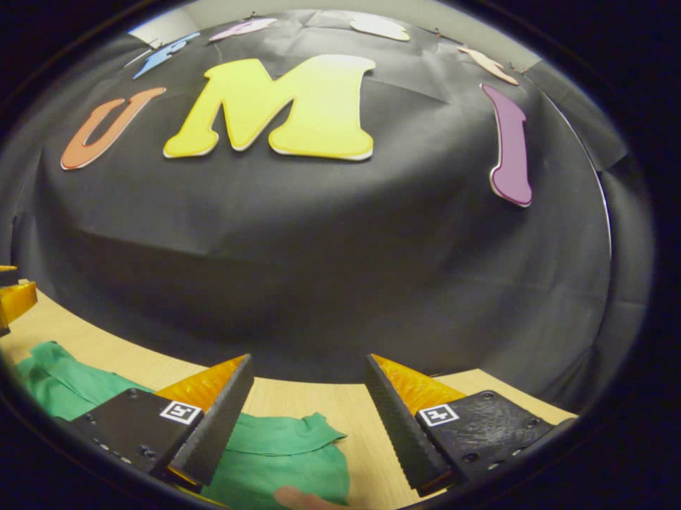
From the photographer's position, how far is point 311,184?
0.869ft

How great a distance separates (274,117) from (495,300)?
1.561 ft

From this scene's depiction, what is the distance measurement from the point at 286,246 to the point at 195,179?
17.2 cm

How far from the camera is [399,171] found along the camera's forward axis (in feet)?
0.897

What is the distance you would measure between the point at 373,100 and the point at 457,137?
14.6cm

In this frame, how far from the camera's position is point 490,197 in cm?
29.3

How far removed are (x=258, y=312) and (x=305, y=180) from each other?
0.656 ft

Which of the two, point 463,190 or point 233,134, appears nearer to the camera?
point 233,134

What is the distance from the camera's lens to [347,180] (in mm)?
269

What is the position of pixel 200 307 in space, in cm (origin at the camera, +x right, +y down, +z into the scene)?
(-18.9, 8.2, 25.8)

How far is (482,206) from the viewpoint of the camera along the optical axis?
294 millimetres

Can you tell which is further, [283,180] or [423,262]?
[423,262]

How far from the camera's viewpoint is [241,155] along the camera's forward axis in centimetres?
25.7

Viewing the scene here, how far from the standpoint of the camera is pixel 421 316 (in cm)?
30.3

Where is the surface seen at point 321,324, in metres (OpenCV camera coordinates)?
(-0.023, 0.104, 0.287)

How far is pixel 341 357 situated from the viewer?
0.294 m

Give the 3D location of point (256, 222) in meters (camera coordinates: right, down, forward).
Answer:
(-0.101, -0.046, 0.258)

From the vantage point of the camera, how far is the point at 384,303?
0.967 ft

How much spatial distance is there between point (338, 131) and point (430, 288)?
0.278 meters

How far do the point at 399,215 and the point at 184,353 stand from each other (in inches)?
15.37

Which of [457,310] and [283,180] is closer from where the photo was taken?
[283,180]
